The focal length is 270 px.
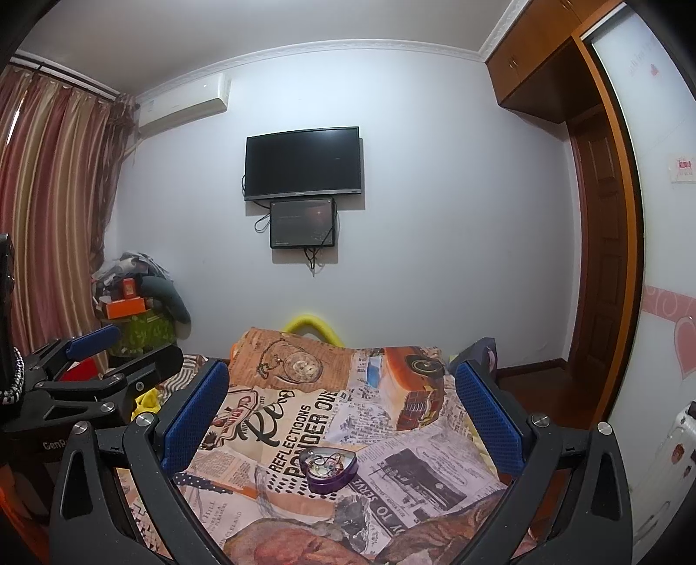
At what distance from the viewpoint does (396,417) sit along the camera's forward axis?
57.3 cm

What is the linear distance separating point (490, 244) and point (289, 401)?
62.16 inches

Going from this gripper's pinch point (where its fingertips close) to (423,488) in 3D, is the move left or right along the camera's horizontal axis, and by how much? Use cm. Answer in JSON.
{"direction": "right", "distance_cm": 13.4}

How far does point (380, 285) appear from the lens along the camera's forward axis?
165.4 centimetres

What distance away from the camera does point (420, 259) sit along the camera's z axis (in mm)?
1613

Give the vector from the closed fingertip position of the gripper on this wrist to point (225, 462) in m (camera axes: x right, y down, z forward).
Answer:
(-0.197, 0.264, 0.230)

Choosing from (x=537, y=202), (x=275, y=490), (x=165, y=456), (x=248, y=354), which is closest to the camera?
(x=165, y=456)

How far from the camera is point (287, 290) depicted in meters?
1.699

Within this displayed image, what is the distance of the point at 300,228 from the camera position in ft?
5.115

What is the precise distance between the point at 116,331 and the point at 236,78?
2.196 m

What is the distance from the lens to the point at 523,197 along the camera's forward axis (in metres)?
1.495

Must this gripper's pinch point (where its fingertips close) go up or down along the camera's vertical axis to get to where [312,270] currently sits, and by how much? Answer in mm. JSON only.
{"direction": "up", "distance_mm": 141}

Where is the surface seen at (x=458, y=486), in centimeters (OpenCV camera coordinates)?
(19.2, 32.1, 31.1)

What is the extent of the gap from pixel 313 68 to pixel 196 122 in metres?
0.970

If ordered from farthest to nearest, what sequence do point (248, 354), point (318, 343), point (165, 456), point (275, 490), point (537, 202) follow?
point (537, 202)
point (318, 343)
point (248, 354)
point (275, 490)
point (165, 456)

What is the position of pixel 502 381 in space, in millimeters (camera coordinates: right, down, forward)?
(1220, 707, 1650)

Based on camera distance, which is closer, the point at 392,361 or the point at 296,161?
the point at 392,361

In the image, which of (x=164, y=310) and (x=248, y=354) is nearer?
(x=248, y=354)

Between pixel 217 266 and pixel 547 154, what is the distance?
2615 mm

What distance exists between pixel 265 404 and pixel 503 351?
1734 mm

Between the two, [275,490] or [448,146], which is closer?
[275,490]

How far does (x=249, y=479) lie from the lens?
34.0 centimetres

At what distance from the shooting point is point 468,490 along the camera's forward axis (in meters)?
0.299

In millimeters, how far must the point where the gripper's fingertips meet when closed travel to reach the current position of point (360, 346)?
1632

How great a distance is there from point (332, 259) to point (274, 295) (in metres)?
0.444

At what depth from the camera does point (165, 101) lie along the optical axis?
141.5 cm

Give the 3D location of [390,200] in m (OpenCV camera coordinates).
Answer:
(0.313, -0.533, 1.574)
